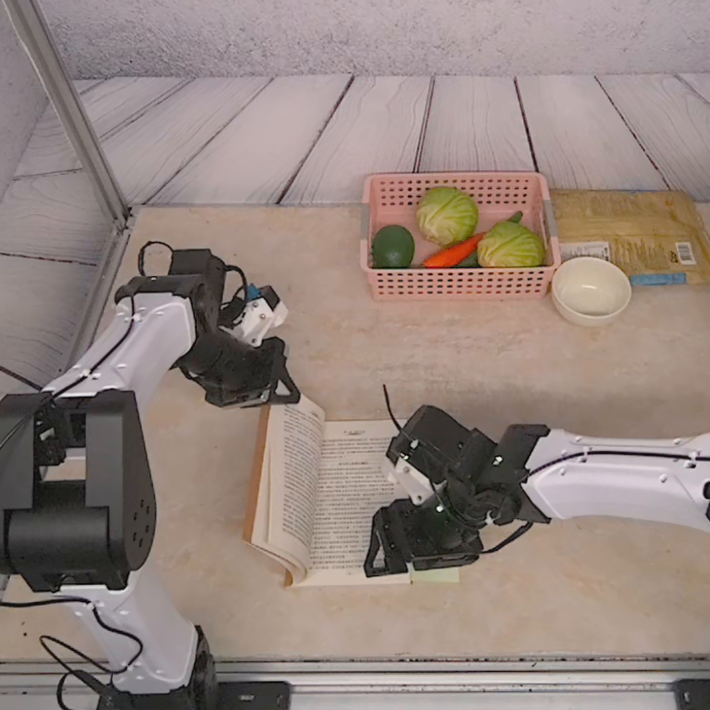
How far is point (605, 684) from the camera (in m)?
0.776
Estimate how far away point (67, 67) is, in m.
1.058
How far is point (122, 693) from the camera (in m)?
0.629
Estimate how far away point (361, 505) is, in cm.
88.8
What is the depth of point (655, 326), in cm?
108.2
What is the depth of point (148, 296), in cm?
67.1
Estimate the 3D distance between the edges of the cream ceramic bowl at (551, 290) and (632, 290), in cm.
11.6
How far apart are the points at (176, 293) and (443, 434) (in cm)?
28.6
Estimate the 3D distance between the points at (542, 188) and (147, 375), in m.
0.740
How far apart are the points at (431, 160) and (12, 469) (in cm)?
83.2
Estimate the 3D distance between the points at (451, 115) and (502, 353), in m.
0.376
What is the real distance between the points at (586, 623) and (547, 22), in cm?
77.2
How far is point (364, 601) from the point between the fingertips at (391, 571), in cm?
5.3
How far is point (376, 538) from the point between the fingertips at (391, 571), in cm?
6.6
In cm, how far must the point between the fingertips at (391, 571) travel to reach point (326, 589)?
8.6
